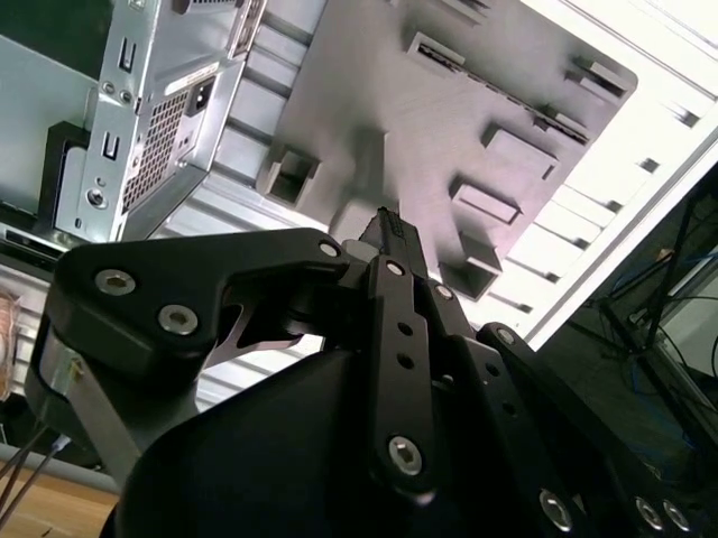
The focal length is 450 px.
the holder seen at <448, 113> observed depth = 32.5 cm
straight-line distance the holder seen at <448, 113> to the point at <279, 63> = 12.7 cm
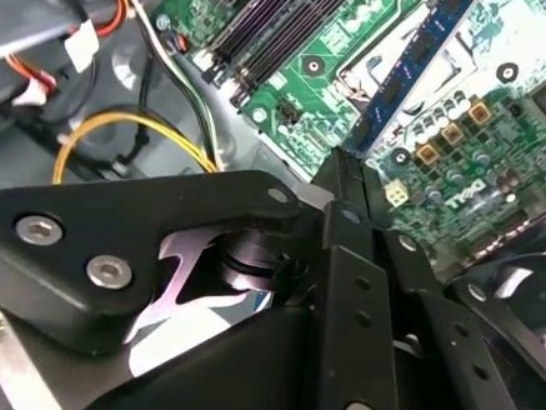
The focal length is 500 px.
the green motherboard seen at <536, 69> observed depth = 25.8 cm
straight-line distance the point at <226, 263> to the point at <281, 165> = 20.8 cm
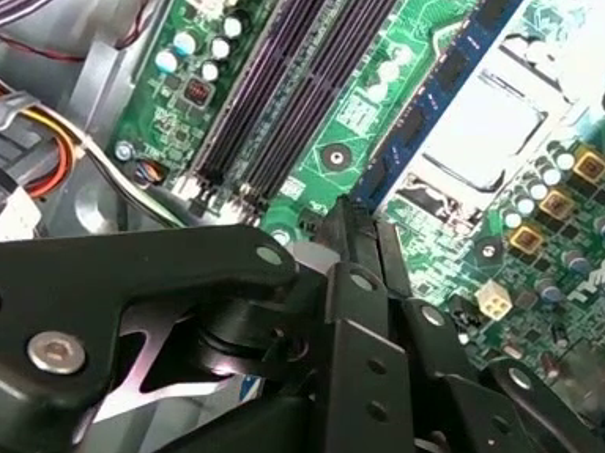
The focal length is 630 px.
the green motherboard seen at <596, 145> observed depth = 23.7 cm
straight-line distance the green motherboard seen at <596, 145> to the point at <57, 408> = 22.5 cm
